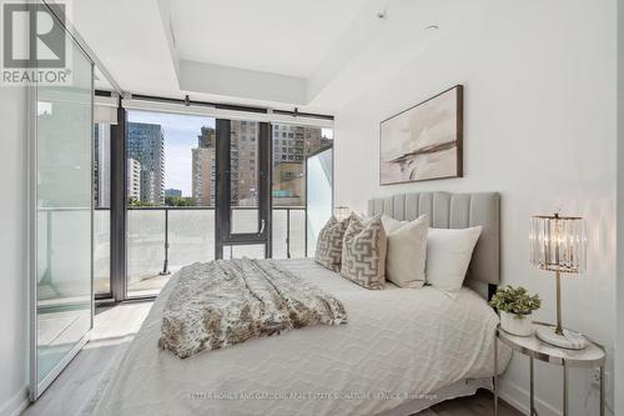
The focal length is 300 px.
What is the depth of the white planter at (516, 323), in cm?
138.4
